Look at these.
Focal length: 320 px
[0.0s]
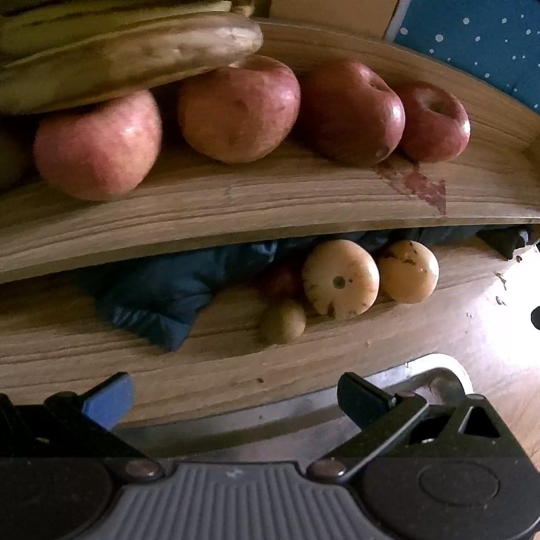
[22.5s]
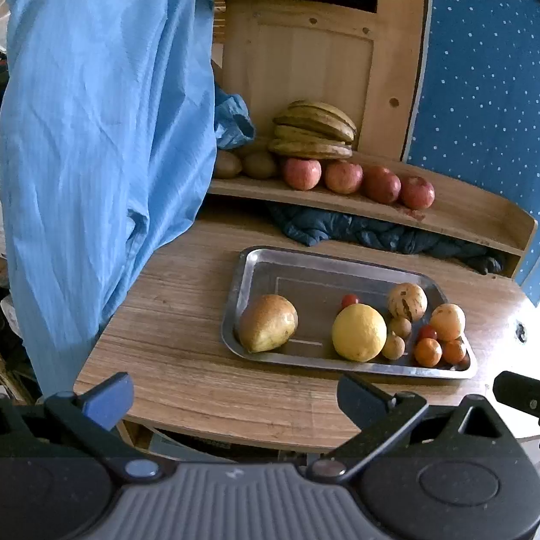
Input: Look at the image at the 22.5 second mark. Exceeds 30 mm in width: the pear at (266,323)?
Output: Yes.
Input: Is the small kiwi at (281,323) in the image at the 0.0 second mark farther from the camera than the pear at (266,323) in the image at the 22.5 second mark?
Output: No.
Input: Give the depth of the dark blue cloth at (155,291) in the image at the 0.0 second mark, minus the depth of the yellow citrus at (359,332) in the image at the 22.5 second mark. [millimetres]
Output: -110 mm.
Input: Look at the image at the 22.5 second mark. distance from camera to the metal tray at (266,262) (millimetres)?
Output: 438 mm.
